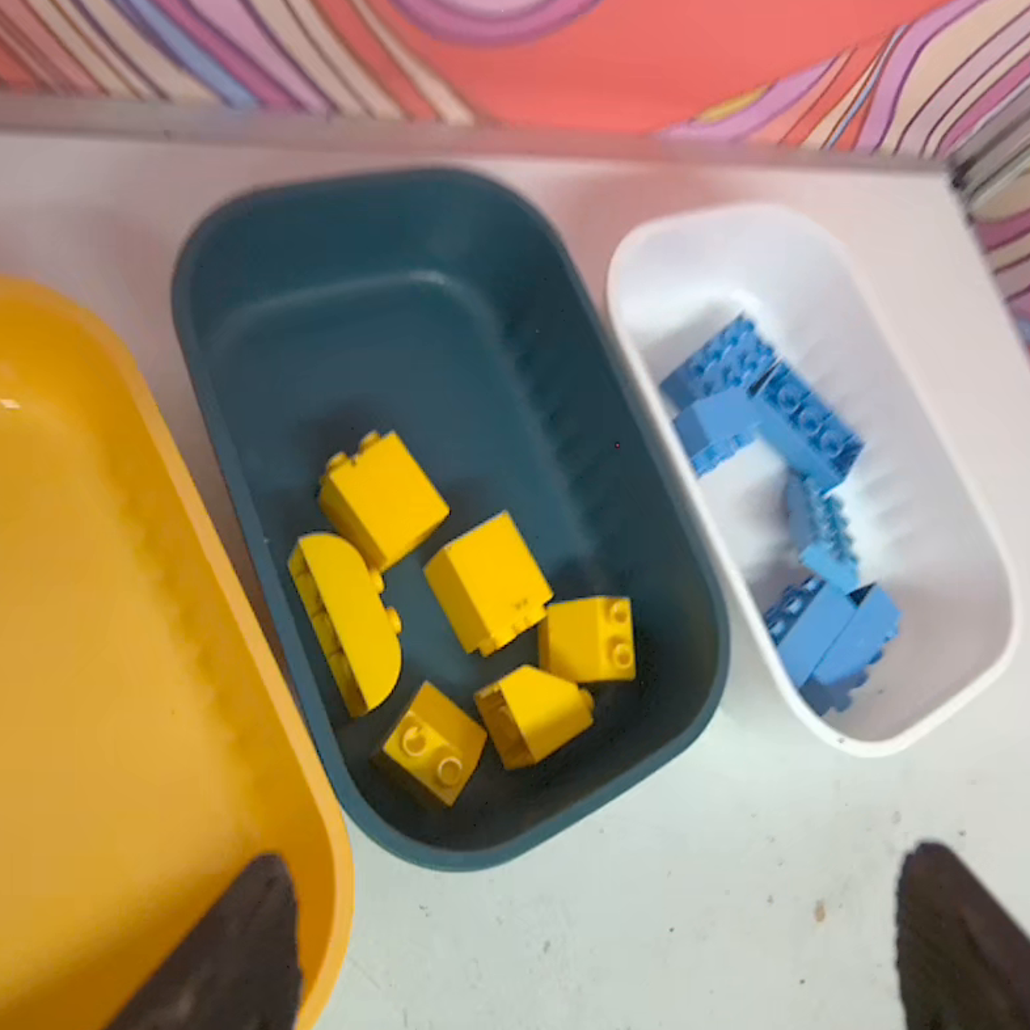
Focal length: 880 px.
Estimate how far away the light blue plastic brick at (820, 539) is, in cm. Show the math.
Real size ≈ 6.0 cm
Edge pixels: (803, 476), (833, 586)
Size in the image = √((833 - 803)² + (586 - 476)²) = 114 px
Depth = focal length · real size / size in the image = 880 · 6.0 / 114 = 46.3 cm
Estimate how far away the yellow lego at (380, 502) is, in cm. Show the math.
Real size ≈ 4.3 cm
Edge pixels: (347, 455), (413, 548)
Size in the image = √((413 - 347)² + (548 - 455)²) = 114 px
Depth = focal length · real size / size in the image = 880 · 4.3 / 114 = 33.2 cm
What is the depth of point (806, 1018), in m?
0.372
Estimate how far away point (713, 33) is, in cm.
51.3
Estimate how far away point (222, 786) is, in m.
0.310
